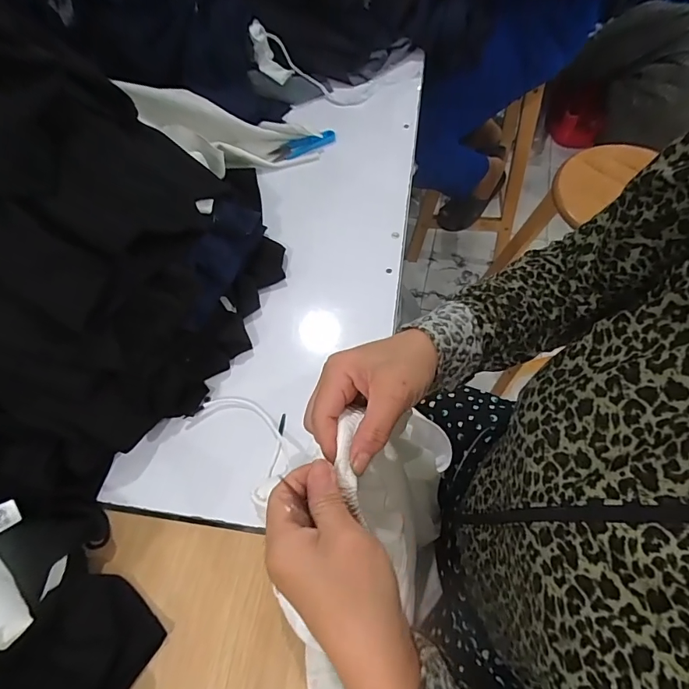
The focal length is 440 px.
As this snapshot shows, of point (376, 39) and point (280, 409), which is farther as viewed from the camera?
point (376, 39)

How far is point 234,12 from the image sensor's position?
703 mm

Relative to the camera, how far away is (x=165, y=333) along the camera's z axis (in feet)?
1.559

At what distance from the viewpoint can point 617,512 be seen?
0.748 ft

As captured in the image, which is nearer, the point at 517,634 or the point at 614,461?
the point at 614,461

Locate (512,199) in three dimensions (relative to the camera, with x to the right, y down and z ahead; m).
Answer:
(0.507, -0.437, 1.324)

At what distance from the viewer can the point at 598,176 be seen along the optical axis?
0.863 m

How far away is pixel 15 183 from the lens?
15.18 inches

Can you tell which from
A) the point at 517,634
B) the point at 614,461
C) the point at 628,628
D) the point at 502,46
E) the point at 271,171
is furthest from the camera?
the point at 502,46

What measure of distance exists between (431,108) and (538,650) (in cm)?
104.3

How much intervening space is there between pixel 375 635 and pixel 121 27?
34.07 inches

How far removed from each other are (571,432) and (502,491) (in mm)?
90

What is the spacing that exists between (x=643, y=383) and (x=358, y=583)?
0.607 ft

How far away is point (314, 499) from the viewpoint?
0.871 ft

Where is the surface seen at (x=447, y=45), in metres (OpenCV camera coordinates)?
(0.210, -0.608, 0.891)

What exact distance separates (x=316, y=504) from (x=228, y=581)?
10.27 inches

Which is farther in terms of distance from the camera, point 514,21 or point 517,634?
point 514,21

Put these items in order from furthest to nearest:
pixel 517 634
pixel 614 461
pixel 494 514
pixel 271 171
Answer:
pixel 271 171 → pixel 494 514 → pixel 517 634 → pixel 614 461

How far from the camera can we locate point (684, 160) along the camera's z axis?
229 millimetres

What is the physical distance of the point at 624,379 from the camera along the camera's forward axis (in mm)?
242

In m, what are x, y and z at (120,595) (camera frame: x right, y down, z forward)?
(-0.223, 0.250, 0.436)

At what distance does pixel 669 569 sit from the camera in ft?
0.646

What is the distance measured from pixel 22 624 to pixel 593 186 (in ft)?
3.426
